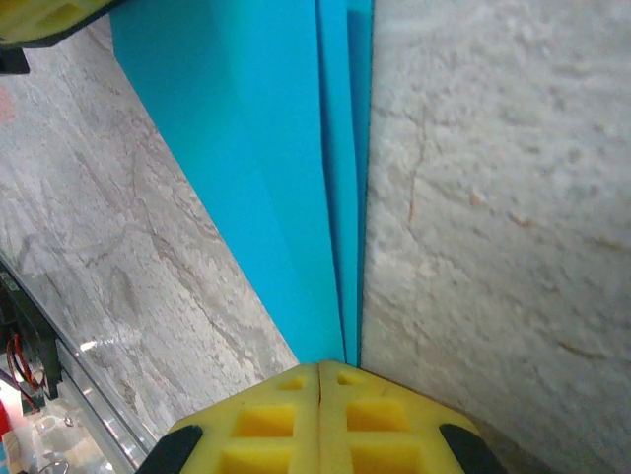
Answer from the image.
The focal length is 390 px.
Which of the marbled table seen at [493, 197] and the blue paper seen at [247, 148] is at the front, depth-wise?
The closer one is the marbled table.
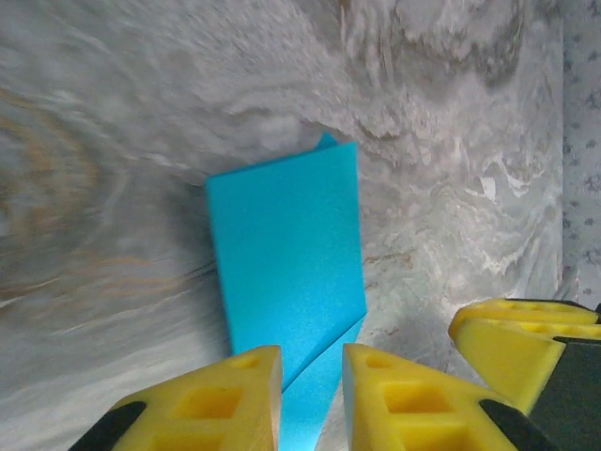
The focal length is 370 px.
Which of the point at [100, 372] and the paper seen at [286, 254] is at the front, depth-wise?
The closer one is the point at [100, 372].
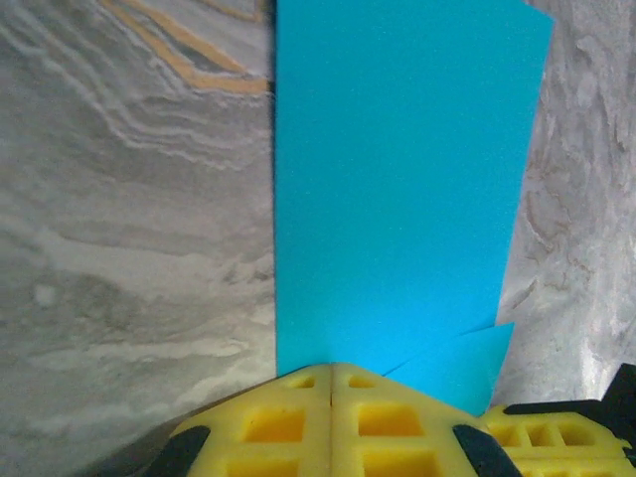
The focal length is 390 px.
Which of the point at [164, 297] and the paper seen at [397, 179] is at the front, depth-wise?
The closer one is the point at [164, 297].
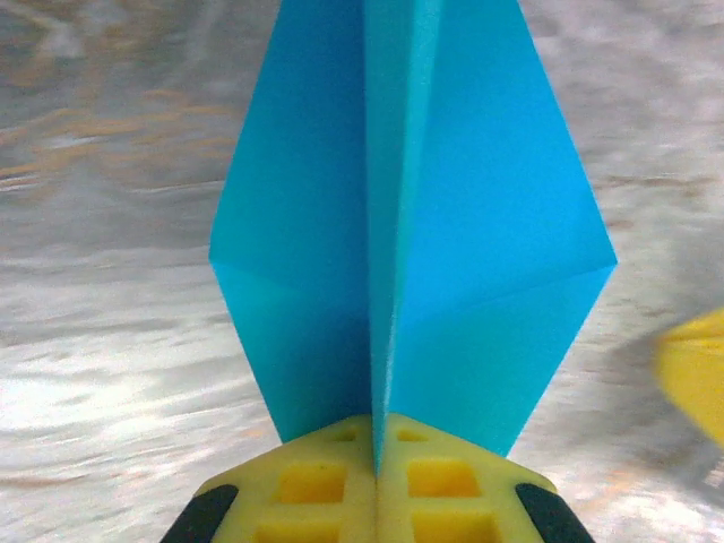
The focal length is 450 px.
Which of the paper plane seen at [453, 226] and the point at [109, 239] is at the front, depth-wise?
The closer one is the paper plane seen at [453, 226].
